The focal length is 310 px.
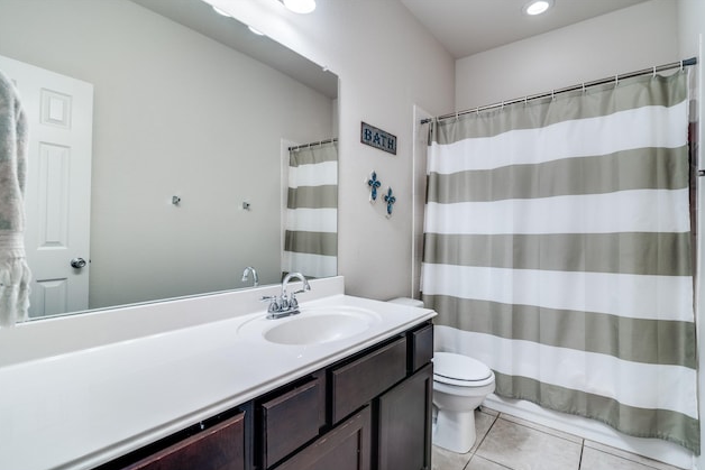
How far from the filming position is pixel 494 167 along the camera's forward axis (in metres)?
2.03

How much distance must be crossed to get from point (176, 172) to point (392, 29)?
1686mm

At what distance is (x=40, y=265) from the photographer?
837 mm

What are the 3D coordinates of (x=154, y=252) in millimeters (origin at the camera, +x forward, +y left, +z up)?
(1048, 662, -60)

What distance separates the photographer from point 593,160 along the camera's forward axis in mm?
1743

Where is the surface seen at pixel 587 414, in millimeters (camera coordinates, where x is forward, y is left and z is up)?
(1751, -1309, -1001)

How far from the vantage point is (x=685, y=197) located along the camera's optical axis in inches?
58.9

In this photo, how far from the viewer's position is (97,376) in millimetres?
703

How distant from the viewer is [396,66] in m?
2.07

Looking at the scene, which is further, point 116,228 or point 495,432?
point 495,432

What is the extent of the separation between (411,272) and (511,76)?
5.91 feet

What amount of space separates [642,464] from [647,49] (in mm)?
2468

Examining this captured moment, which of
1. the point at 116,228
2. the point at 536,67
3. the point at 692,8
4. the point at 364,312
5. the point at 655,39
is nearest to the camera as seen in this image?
the point at 116,228

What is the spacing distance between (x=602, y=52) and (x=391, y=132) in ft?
5.42

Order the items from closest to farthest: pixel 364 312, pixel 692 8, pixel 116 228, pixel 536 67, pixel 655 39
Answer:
pixel 116 228 → pixel 364 312 → pixel 692 8 → pixel 655 39 → pixel 536 67

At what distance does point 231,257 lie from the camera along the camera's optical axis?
1253 millimetres

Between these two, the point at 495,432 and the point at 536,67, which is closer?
the point at 495,432

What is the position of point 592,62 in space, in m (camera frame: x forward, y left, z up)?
(2.26, -1.71, 1.23)

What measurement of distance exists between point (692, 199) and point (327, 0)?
205 centimetres

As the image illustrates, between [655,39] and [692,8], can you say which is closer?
[692,8]

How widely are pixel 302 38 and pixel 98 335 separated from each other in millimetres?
1424

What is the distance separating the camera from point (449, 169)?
2209mm

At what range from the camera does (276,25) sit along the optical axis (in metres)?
1.37
